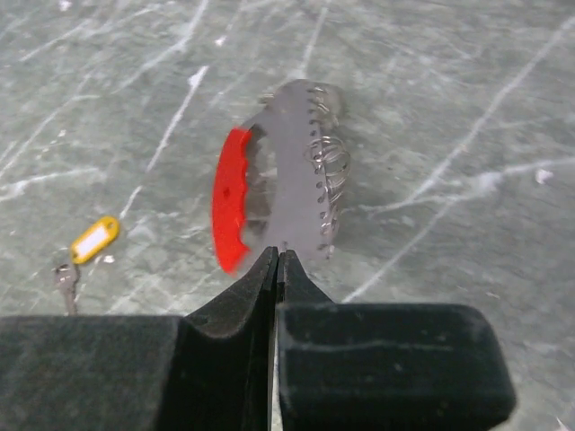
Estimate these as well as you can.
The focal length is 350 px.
**Tell me how far into the scene the silver key at (x=66, y=276) sits, measured from the camera. I need it in cm. A rough figure will do.**
29 cm

**The yellow tag at (x=102, y=233): how long? I need it in cm. A rough figure will do.**
5 cm

